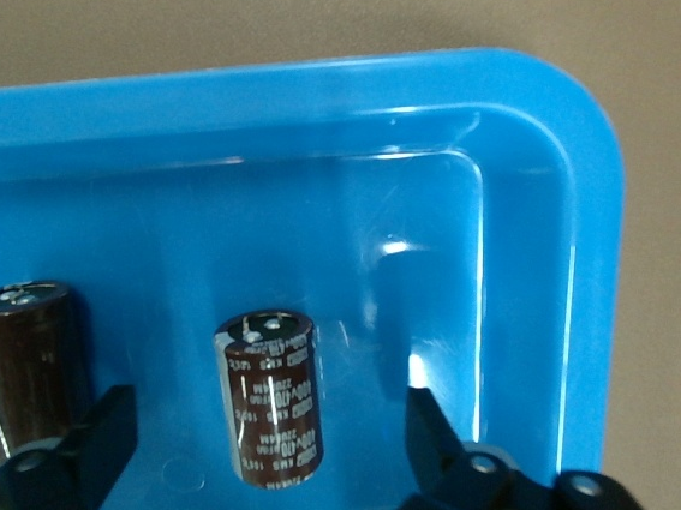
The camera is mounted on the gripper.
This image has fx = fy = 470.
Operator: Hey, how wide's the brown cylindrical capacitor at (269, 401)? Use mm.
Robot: ~26 mm.
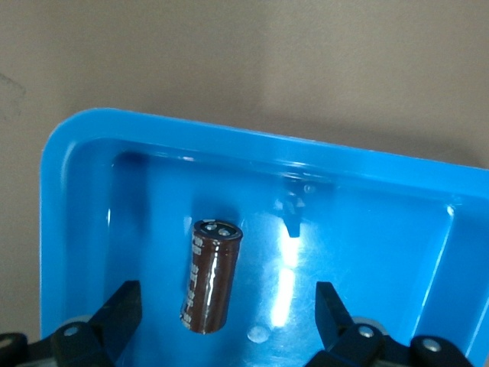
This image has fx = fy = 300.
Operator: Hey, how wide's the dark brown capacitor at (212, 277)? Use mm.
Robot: ~25 mm.
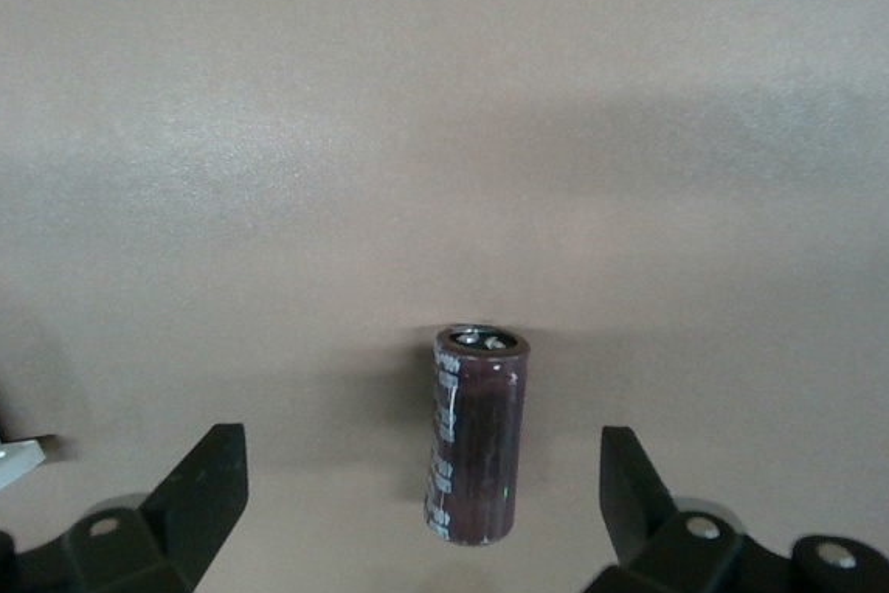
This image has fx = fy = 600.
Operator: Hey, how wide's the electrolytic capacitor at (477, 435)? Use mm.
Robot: ~26 mm.
